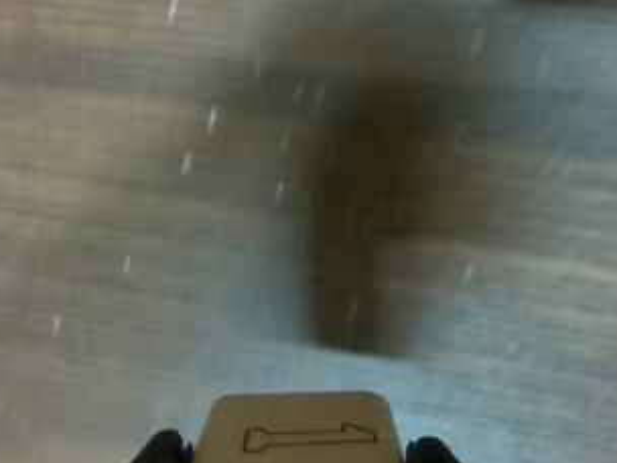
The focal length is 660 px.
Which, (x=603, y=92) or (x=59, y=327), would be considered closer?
(x=603, y=92)

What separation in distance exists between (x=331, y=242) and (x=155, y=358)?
50mm

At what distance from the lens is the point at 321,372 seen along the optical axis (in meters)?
0.144

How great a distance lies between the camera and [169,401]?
0.153 metres

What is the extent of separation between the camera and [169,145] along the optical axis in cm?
13.8

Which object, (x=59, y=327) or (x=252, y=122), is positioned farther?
(x=59, y=327)

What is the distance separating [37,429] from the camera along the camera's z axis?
0.162 meters

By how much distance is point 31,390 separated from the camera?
16.0cm

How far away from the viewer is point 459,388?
0.455 feet

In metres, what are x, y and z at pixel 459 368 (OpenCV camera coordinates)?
(0.032, 0.029, 0.138)

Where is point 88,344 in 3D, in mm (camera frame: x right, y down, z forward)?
(-51, 26, 154)

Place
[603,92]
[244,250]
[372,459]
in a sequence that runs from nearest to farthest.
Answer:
[372,459] < [603,92] < [244,250]

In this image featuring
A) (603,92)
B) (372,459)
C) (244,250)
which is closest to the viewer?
(372,459)

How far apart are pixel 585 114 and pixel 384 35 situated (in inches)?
1.59

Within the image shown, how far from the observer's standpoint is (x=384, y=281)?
0.448ft

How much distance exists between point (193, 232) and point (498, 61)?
0.071 meters

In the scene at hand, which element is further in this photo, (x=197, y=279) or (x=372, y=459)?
(x=197, y=279)

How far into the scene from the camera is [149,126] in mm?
138

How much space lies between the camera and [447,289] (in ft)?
0.440

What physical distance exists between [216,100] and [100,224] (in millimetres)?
39

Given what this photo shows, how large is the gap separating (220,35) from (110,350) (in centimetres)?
7.5

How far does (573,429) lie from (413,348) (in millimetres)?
37

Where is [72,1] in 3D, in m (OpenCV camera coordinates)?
(-0.048, -0.047, 0.134)
